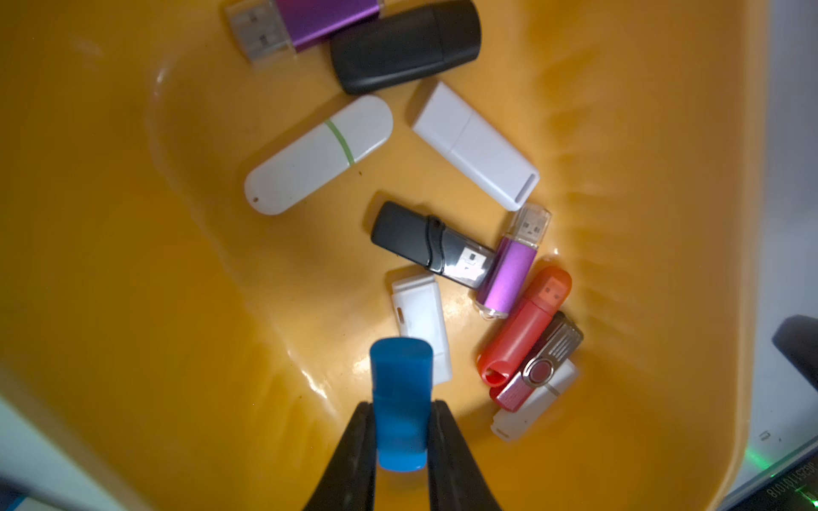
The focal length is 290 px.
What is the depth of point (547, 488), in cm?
14.3
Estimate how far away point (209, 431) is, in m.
0.086
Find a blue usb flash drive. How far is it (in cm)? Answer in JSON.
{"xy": [401, 375], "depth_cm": 7.7}
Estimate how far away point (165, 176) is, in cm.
9.5
